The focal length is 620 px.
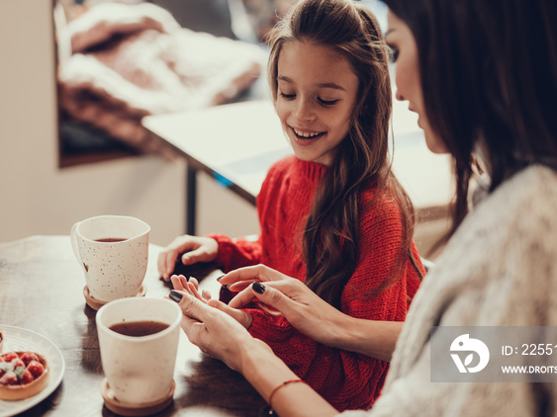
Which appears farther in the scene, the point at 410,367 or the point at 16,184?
the point at 16,184

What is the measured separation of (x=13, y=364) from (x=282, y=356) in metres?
0.40

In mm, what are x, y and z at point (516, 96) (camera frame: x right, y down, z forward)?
(258, -121, 669)

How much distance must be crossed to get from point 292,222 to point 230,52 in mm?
1646

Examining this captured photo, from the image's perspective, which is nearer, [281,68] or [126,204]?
[281,68]

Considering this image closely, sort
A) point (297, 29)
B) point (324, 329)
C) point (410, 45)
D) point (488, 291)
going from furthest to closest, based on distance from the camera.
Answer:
point (297, 29), point (324, 329), point (410, 45), point (488, 291)

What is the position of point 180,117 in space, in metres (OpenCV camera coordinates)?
(-0.35, -0.33, 2.22)

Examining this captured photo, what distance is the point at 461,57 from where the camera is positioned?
70 centimetres

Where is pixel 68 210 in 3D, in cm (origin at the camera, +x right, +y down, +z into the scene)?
(-88, 1, 259)

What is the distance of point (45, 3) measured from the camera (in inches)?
88.9

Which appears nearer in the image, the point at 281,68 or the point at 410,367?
the point at 410,367

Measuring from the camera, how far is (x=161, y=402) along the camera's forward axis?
0.77 m

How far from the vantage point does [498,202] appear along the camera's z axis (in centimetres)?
67

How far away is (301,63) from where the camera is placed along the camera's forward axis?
1142 mm

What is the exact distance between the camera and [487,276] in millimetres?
647

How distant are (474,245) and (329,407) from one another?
288 millimetres

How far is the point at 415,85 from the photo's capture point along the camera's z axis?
31.0 inches

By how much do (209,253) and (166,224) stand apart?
174cm

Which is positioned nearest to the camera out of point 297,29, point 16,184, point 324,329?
point 324,329

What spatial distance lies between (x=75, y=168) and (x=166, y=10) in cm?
76

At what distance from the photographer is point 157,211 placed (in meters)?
2.86

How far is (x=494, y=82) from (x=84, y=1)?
207 centimetres

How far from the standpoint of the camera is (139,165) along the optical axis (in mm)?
2740
